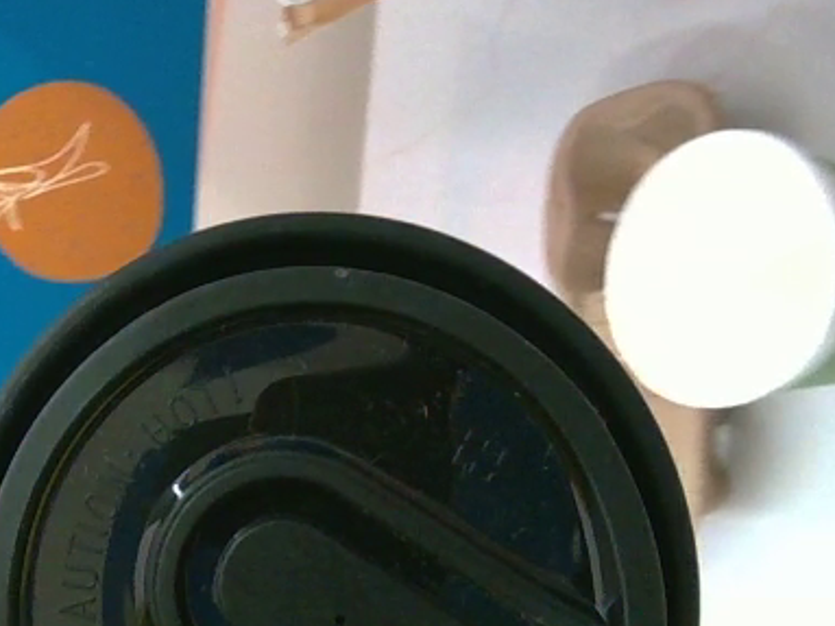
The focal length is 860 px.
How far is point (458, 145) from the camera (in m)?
0.603
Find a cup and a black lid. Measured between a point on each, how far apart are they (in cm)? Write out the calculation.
Cup: pixel (770, 267), depth ≈ 25.5 cm
Black lid: pixel (319, 542), depth ≈ 8.7 cm
Difference across the image ≈ 14.7 cm
Depth difference = 25.5 - 8.7 = 16.8 cm
Distance = √(difference across the image² + depth difference²) = √(14.7² + 16.8²) = 22.3 cm
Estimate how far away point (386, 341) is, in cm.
9.3
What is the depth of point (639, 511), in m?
0.087
